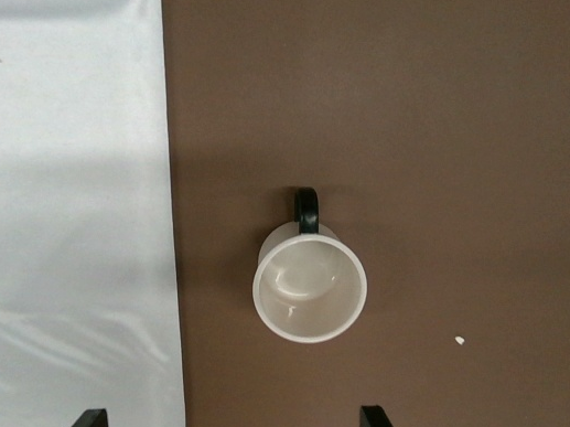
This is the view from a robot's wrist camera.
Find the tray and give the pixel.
no tray visible

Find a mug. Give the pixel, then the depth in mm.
309,285, 444 mm

